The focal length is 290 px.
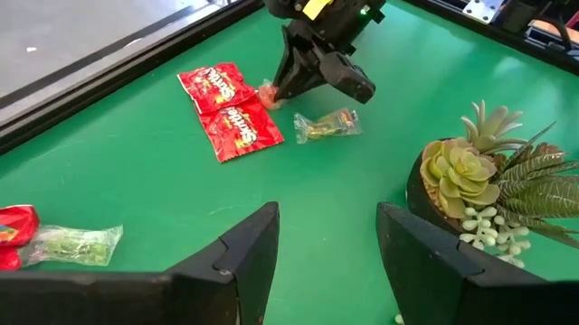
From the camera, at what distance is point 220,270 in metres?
0.061

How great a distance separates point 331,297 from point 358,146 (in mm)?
168

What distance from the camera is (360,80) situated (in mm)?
259

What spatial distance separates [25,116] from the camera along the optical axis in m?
0.288

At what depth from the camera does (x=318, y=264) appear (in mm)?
254

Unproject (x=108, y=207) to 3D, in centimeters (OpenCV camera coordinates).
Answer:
(-16.4, 3.7, 25.9)

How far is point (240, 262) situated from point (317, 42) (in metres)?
0.279

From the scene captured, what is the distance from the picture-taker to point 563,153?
19.8cm

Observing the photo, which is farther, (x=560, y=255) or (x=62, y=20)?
(x=62, y=20)

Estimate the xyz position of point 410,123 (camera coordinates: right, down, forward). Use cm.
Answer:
(14.9, -5.3, 36.9)

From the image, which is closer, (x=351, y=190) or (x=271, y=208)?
(x=271, y=208)

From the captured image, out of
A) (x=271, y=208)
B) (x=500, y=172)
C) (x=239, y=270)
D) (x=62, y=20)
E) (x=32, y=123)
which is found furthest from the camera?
(x=62, y=20)

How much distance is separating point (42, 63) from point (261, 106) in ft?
5.832

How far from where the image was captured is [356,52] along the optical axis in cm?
44.1

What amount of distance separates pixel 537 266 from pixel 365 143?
0.675 ft

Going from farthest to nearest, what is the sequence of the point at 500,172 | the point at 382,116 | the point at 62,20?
1. the point at 62,20
2. the point at 382,116
3. the point at 500,172

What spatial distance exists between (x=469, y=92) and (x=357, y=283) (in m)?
0.336

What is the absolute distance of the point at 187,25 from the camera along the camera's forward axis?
1.322 ft

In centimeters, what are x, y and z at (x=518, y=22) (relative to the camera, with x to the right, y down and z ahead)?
(38.1, -24.2, 48.7)

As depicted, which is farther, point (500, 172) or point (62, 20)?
point (62, 20)

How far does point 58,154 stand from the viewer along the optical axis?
28.3 centimetres

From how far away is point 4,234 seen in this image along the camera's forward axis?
8.40 inches

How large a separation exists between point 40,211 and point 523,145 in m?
0.405
